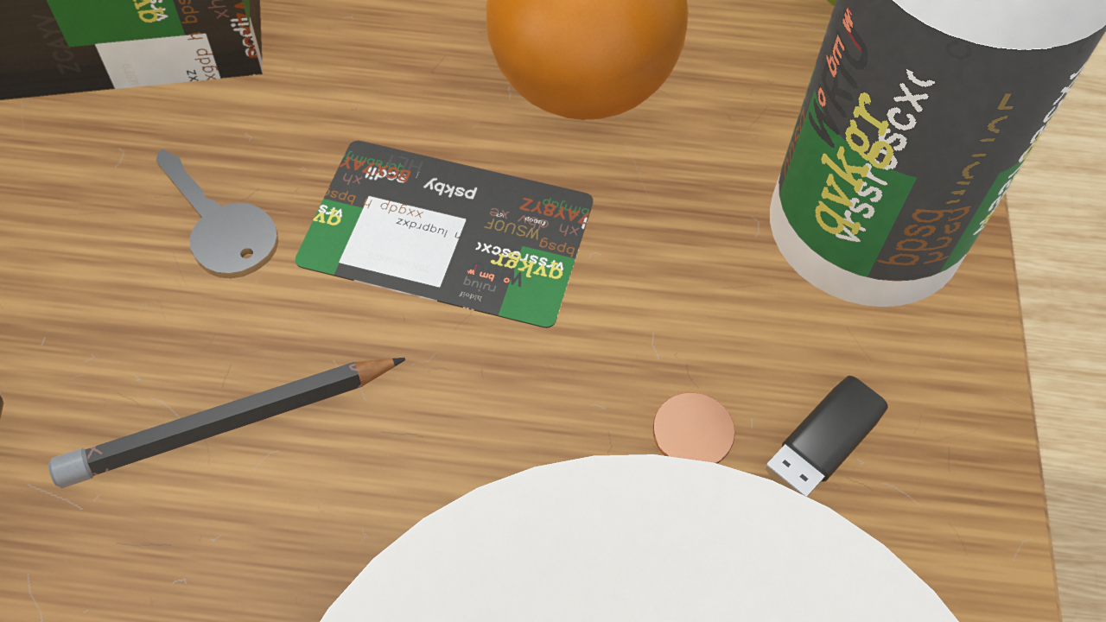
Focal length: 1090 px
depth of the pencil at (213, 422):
308 millimetres.
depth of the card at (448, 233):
354 millimetres.
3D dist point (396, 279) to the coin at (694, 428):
104 millimetres.
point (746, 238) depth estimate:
357 millimetres.
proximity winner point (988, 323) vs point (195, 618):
Point (195, 618).
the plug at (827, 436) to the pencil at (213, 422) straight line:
174 millimetres.
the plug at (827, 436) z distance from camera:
311 millimetres.
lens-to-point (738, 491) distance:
288 millimetres.
